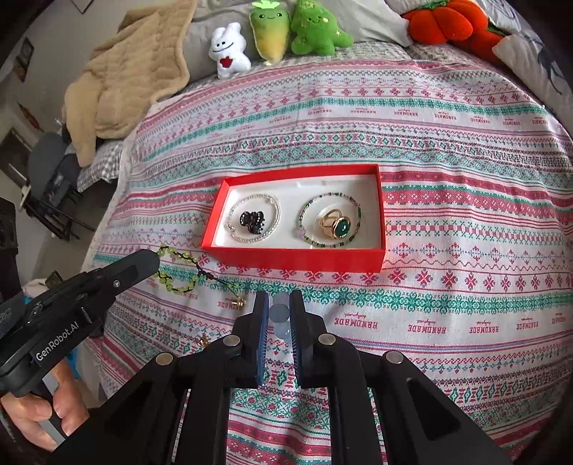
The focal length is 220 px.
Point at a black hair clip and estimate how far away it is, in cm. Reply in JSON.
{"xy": [253, 220], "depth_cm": 22.2}
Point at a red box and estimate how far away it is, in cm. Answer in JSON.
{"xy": [294, 257], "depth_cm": 20.4}
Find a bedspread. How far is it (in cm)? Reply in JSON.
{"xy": [447, 286], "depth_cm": 16.6}
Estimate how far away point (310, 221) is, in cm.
21.9
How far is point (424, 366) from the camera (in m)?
0.15
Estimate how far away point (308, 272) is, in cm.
23.4
